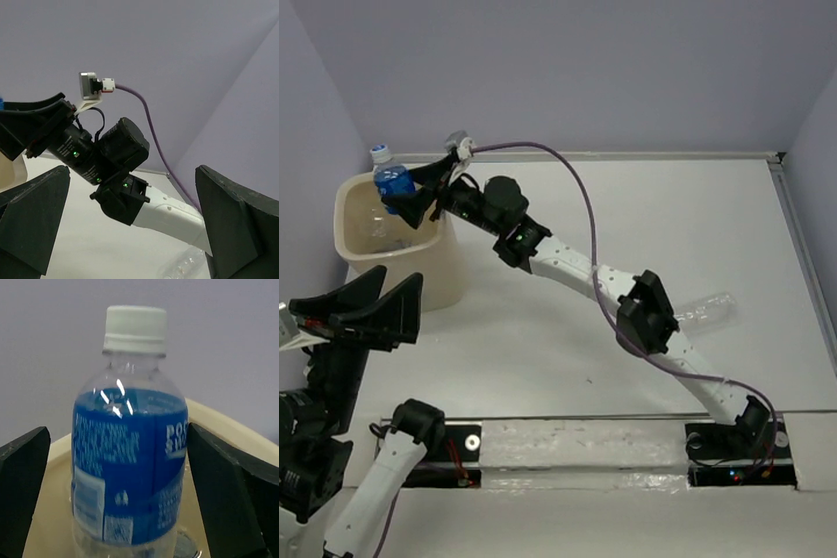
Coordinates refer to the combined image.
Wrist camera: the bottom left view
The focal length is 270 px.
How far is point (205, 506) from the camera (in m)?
0.116
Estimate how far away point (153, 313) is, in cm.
12.8
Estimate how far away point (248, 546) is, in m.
0.075
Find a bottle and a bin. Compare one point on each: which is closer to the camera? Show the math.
Bottle: at (129, 456), depth ≈ 11.4 cm
Bin: at (234, 430), depth ≈ 23.8 cm
Compare the depths: 11.4 < 23.8
Closer to the camera: bottle
